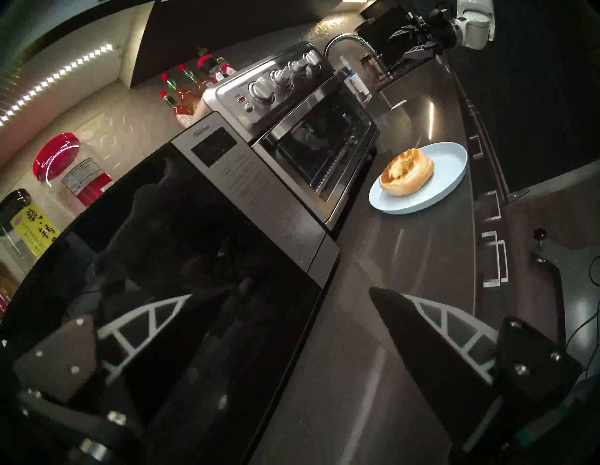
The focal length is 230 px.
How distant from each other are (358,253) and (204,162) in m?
0.272

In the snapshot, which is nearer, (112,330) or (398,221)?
(112,330)

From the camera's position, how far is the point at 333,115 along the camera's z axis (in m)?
0.502

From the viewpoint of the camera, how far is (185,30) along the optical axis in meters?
0.525

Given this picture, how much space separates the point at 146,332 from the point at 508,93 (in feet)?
4.551

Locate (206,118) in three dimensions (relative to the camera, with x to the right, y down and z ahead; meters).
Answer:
(-0.120, -0.146, 0.279)

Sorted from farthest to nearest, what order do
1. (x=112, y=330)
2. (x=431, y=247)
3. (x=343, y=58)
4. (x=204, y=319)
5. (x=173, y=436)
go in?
(x=343, y=58), (x=431, y=247), (x=173, y=436), (x=204, y=319), (x=112, y=330)

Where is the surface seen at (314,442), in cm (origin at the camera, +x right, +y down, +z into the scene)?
(1.6, 21.7, 20.0)

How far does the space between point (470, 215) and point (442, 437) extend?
10.01 inches

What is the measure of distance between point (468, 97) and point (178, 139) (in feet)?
4.084

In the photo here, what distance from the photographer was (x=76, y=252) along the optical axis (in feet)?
0.548

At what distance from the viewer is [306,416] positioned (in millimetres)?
230

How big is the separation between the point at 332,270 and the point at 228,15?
842 millimetres

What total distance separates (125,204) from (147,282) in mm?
80

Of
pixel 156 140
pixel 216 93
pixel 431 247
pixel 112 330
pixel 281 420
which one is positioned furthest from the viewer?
pixel 156 140

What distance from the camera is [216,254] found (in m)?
0.255

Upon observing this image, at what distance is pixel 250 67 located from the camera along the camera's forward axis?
0.383 m

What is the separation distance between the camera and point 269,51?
0.977 meters

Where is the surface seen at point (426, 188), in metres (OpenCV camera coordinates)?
(0.214, -0.072, 0.368)

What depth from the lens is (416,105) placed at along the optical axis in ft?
2.333

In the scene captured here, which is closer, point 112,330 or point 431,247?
point 112,330

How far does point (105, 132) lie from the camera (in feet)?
1.655

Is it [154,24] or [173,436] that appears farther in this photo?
[154,24]
